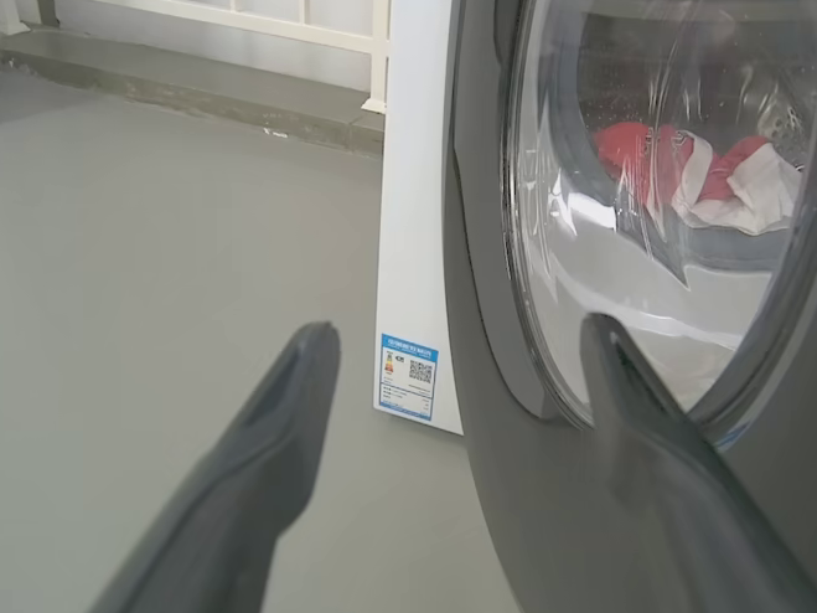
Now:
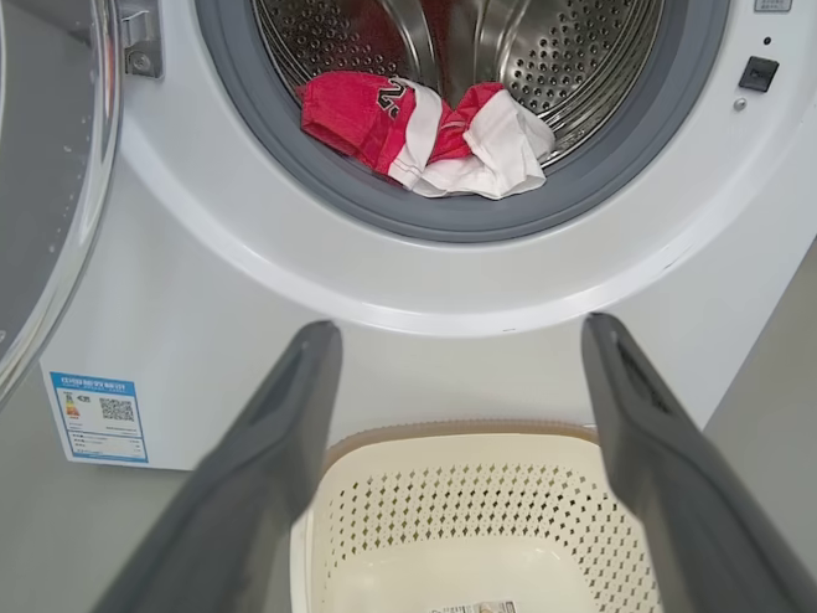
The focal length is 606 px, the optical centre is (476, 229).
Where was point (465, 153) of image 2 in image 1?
[727, 194]
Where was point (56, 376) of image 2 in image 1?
[385, 337]
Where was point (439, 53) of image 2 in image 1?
[705, 114]
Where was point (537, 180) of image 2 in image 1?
[789, 220]
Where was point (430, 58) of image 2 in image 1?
[698, 118]
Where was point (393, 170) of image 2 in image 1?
[672, 204]
